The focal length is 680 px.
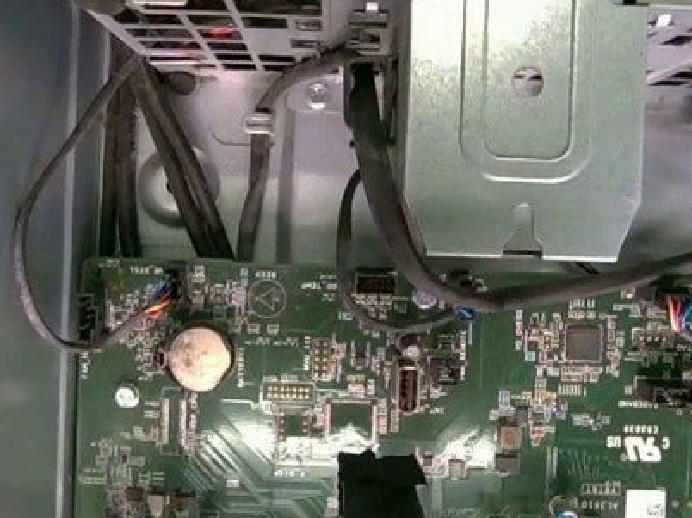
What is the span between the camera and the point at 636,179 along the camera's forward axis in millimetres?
137

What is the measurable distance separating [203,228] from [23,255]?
6.5 cm

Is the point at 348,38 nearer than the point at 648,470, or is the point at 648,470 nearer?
the point at 348,38

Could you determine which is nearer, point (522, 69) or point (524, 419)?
point (522, 69)

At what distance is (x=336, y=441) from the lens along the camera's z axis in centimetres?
22.4

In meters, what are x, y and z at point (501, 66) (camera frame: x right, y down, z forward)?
(0.031, -0.039, 0.135)

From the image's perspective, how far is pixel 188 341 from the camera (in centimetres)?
21.4

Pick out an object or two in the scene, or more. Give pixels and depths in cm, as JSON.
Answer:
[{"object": "metal drive cage", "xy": [519, 49], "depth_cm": 13.5}]

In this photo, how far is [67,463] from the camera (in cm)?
22.0

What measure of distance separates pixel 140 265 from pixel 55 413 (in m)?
0.05

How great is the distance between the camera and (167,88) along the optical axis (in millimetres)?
229

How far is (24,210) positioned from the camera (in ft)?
0.58

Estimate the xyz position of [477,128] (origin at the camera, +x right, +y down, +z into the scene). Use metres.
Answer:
(0.026, -0.026, 0.136)

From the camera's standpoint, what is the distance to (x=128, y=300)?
0.22 meters

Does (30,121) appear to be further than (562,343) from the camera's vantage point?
No

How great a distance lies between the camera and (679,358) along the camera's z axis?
224 millimetres

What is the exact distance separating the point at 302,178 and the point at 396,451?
3.75 inches

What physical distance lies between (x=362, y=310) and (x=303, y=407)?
3.7 centimetres
